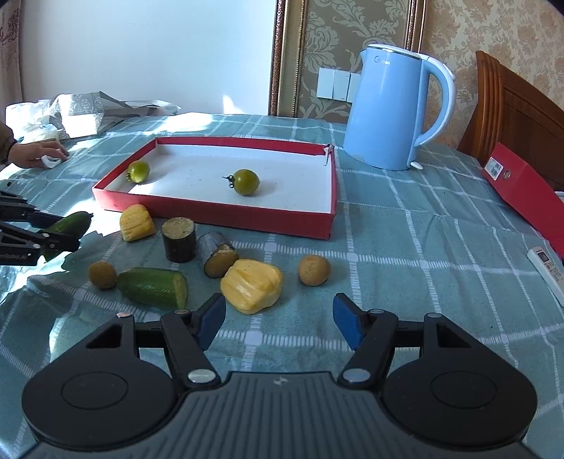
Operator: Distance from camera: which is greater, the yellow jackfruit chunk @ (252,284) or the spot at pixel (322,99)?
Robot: The spot at pixel (322,99) is more distant.
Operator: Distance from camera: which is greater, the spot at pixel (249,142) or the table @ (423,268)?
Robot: The spot at pixel (249,142) is more distant.
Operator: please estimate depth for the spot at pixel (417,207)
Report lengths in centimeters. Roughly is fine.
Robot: The depth is 36cm.
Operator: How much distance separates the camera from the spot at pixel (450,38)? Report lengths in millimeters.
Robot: It's roughly 515mm from the lens.
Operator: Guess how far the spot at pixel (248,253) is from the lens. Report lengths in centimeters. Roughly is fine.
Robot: Approximately 27cm.
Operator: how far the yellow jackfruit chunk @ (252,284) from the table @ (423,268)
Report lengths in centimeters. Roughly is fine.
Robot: ~19cm
